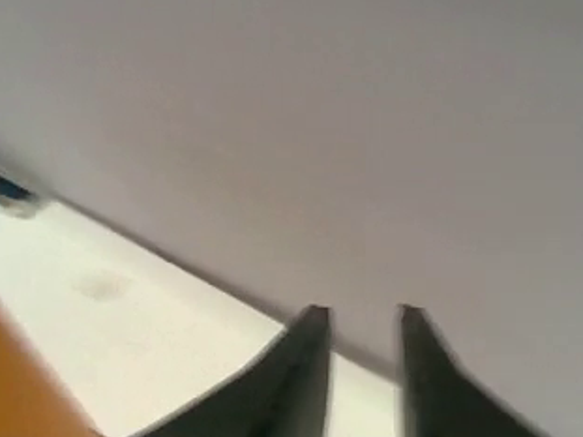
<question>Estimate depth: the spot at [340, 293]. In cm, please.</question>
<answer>51.9cm</answer>
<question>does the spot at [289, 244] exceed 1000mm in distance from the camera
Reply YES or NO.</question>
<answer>NO</answer>
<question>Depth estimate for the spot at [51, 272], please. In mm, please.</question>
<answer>697mm</answer>
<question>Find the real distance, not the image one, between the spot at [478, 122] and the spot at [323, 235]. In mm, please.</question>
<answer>178mm</answer>
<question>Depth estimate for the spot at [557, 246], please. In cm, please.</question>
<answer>34.4cm</answer>
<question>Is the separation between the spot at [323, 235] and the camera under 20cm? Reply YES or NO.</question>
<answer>NO</answer>
